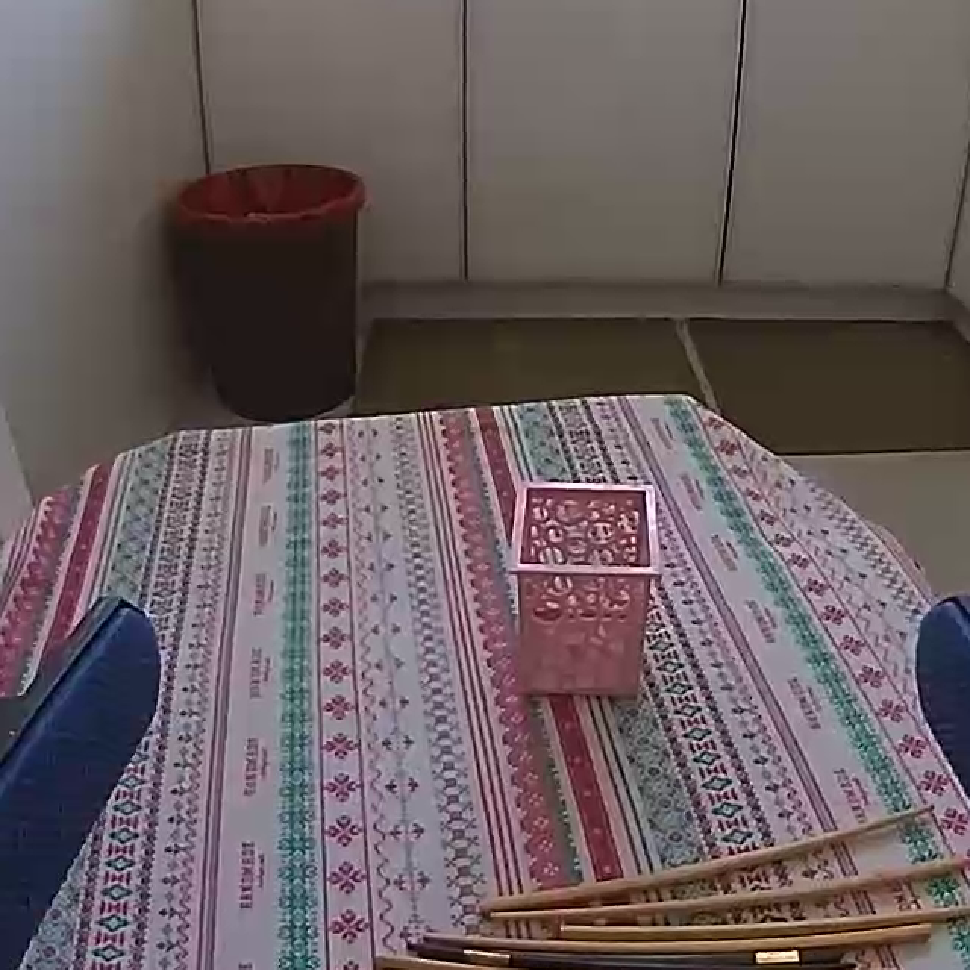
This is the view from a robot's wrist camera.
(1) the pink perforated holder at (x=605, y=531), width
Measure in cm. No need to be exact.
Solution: 7cm
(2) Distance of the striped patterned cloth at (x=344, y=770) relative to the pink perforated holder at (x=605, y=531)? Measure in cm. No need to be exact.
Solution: 20cm
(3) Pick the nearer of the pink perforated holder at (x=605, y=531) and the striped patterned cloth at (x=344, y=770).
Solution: The striped patterned cloth
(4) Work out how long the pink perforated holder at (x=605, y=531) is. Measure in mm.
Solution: 119mm
